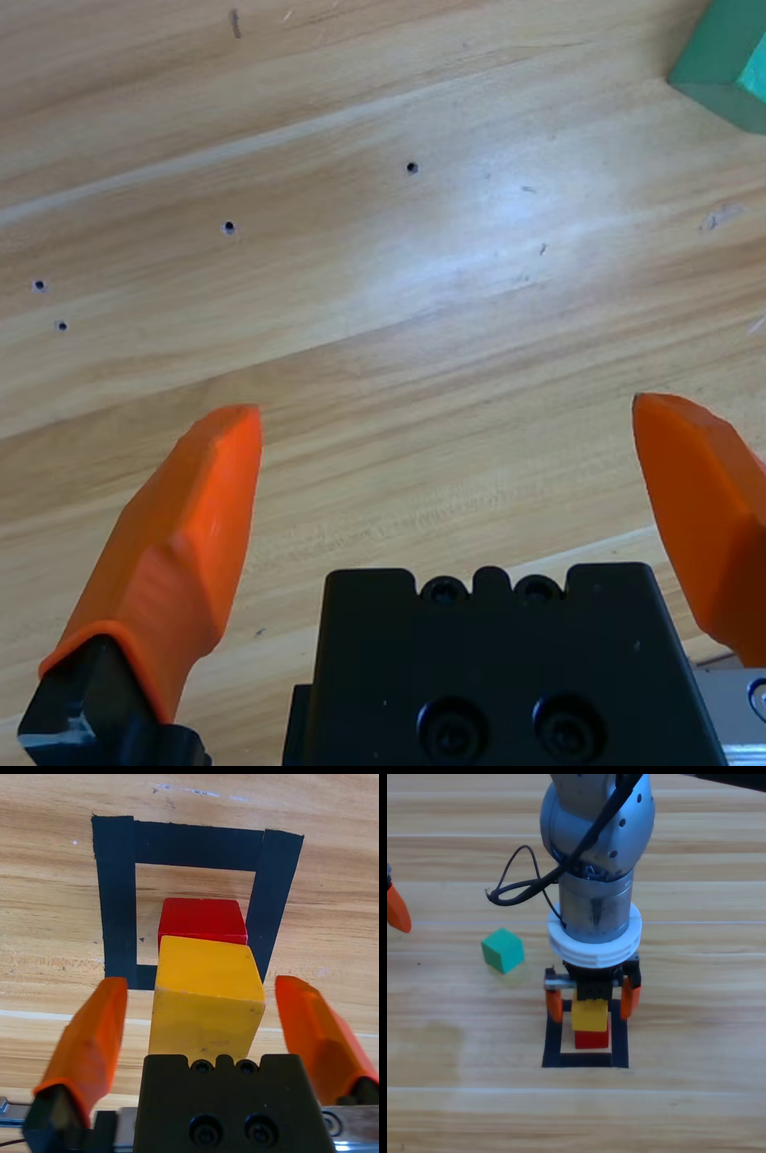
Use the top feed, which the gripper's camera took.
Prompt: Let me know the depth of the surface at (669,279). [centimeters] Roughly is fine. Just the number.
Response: 25

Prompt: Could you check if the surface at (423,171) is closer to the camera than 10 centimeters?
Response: No

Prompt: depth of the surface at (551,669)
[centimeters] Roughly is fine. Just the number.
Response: 7

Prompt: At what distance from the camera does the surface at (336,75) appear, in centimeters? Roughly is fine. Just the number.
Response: 20

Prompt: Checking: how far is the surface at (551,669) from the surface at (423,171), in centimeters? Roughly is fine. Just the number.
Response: 19

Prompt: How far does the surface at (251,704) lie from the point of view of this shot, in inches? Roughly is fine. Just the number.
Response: 13

